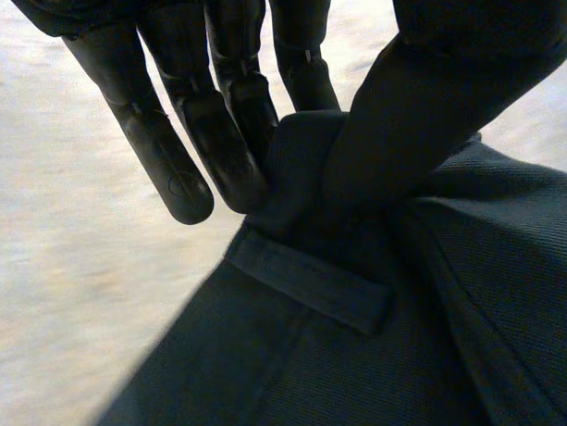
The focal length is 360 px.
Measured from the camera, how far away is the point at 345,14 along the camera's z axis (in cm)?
71.6

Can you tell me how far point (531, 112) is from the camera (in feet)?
2.54

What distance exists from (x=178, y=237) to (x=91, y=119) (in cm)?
22.1

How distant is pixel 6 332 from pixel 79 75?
14.89 inches

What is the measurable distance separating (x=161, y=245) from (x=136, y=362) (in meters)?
0.16

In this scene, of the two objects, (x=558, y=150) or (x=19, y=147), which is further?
(x=558, y=150)

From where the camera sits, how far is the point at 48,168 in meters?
0.52

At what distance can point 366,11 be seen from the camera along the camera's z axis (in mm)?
731

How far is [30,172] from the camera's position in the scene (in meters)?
0.51

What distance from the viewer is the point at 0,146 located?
1.663 feet

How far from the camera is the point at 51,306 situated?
1.576ft

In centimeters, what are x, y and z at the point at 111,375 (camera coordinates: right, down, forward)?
(-22.8, 21.5, 47.8)

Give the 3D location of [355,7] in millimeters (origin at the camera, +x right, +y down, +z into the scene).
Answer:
(145, -412, 726)

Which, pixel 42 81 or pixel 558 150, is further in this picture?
pixel 558 150

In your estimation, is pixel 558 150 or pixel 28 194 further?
pixel 558 150

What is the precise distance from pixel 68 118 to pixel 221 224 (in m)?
0.28

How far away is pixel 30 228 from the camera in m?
0.50

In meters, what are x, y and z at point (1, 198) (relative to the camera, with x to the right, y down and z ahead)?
(-0.385, -0.020, 0.495)

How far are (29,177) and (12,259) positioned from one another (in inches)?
4.55

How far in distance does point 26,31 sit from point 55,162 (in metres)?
0.21

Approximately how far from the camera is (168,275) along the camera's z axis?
0.53m
